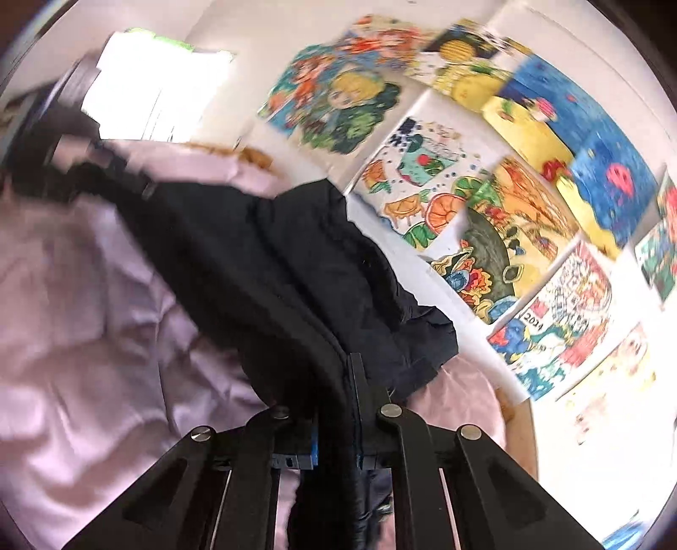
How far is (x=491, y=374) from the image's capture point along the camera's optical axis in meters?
0.573

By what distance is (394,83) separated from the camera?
1.754 ft

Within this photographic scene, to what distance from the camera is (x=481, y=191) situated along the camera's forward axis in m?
0.513

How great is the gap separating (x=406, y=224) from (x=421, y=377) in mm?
384

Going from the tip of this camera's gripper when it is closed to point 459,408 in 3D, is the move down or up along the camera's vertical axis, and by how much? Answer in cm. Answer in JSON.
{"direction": "down", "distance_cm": 17.3}

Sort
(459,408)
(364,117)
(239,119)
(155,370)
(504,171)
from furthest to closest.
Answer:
1. (239,119)
2. (364,117)
3. (504,171)
4. (459,408)
5. (155,370)

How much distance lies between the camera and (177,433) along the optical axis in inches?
7.10

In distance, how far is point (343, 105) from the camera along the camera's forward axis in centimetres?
62.2

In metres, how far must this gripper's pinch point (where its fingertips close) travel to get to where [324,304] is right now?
0.245

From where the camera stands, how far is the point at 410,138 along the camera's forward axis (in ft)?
1.850

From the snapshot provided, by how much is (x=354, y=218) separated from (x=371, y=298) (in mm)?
328

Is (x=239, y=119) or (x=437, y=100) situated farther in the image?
(x=239, y=119)

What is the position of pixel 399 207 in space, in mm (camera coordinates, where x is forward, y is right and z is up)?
(617, 170, 213)

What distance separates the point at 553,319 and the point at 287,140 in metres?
0.943

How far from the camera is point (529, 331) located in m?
0.508

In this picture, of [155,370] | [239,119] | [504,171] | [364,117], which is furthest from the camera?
[239,119]

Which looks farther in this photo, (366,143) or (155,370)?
(366,143)

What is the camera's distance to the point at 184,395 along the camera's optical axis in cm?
20.9

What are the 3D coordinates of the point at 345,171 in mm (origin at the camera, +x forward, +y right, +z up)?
(669, 35, 336)

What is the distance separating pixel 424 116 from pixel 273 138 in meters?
0.502

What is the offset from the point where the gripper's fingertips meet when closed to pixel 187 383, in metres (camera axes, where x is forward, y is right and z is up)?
(0.090, -0.149, -0.058)

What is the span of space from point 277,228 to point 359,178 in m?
0.364

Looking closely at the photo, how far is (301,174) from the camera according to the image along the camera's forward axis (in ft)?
2.430

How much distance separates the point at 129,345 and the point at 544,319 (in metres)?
0.795

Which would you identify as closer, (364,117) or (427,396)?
(427,396)

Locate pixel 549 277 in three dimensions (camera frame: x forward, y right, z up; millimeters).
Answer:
(461, 528, 33)

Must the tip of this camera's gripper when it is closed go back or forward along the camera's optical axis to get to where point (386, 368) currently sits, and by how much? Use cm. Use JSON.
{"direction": "forward", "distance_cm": 24.1}
